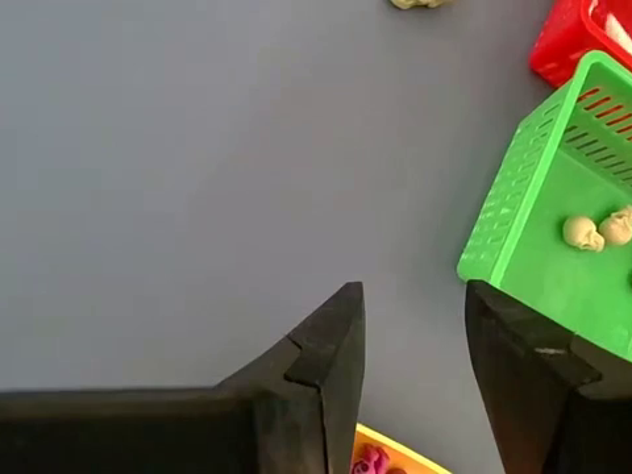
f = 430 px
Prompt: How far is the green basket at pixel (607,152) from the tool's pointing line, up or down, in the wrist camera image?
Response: The up/down move of the end effector in its own frame that lines it up with the green basket is 2 cm up.

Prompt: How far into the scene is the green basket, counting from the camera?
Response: The camera is separated from the green basket by 22 cm.

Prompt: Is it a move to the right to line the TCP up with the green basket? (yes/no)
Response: yes

